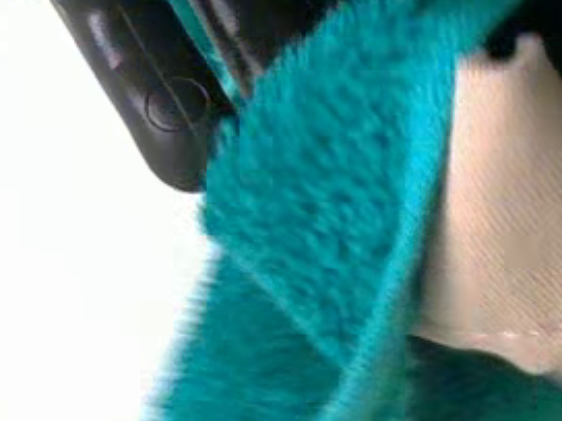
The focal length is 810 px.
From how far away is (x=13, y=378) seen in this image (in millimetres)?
403

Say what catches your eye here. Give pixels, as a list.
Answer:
- teal towel (346, 211)

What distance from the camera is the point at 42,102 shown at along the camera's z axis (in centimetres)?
50.4

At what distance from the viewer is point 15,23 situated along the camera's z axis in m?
0.54

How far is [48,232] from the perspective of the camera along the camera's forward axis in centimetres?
45.2

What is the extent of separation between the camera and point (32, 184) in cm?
46.9

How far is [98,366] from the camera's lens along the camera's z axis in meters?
0.41

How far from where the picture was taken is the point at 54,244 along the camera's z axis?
44.8cm

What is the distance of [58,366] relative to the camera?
408 mm
